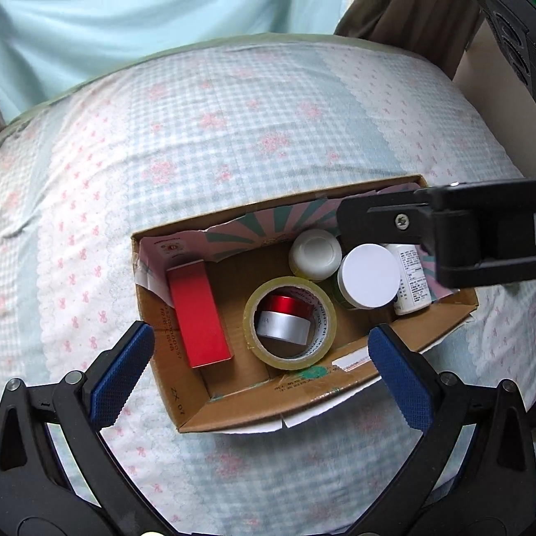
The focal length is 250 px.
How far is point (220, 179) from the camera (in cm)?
33.1
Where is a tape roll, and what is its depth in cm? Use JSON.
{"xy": [295, 287], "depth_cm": 25.6}
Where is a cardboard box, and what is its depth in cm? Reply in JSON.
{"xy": [238, 391], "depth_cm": 24.0}
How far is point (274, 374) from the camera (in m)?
0.255
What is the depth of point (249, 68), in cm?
41.6
